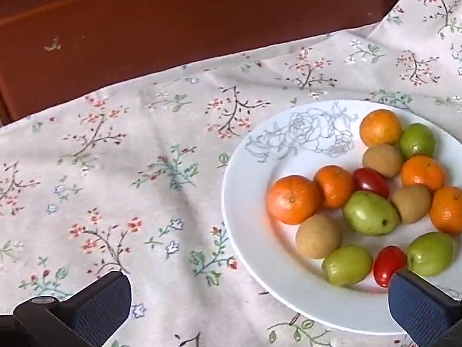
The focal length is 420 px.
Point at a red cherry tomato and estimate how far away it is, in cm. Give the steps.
Pixel: (390, 258)
Edge pixels: (374, 280), (400, 248)
Span in the image = sqrt((400 - 374)^2 + (280 - 248)^2) = 41 px
True span ≈ 2.6 cm
Distance = focal length * true span / span in the image = 420 * 2.6 / 41 = 26.6 cm
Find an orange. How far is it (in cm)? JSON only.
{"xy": [453, 207], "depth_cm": 26.6}
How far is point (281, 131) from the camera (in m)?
0.34
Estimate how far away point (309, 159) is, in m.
0.33
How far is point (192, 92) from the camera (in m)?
0.37
